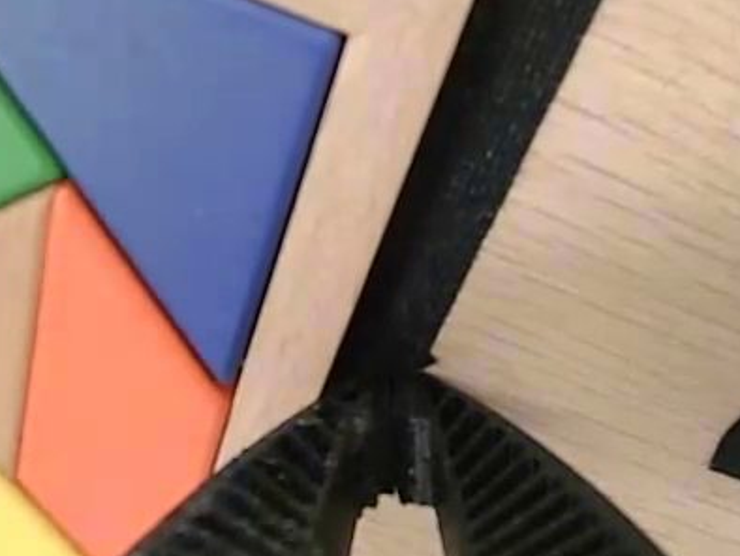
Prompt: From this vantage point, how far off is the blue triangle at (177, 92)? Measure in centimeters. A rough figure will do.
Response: 9

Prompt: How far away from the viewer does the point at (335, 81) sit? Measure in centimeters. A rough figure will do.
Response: 9

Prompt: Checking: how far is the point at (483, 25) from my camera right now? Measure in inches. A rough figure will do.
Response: 4

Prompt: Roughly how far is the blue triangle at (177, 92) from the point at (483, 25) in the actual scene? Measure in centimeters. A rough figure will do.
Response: 3

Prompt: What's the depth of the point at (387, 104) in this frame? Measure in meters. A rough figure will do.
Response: 0.09

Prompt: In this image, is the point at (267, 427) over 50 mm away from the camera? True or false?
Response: True

